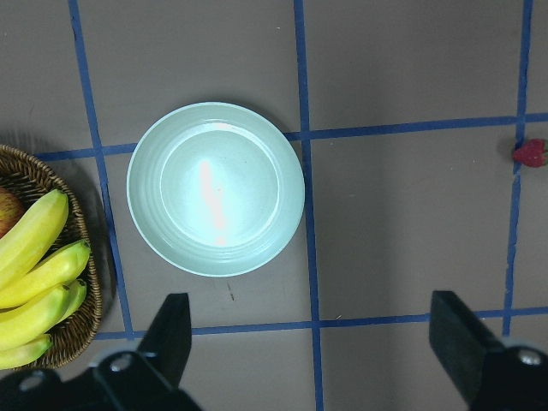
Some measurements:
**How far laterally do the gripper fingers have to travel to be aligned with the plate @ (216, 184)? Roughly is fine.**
Best guess: 9 centimetres left.

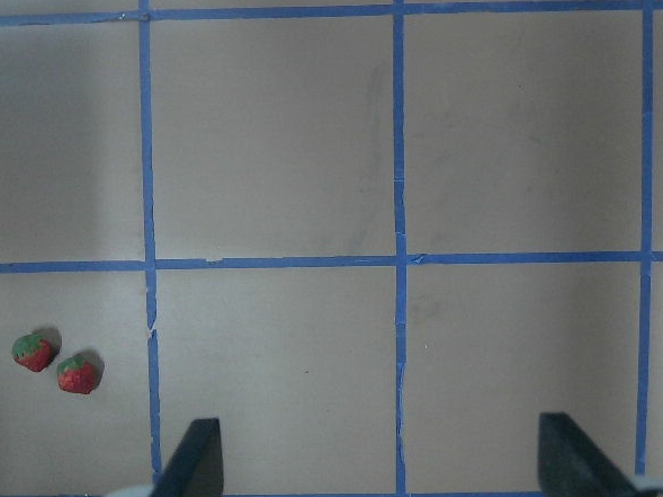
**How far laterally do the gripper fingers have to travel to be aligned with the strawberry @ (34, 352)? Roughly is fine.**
Best guess: 30 centimetres left.

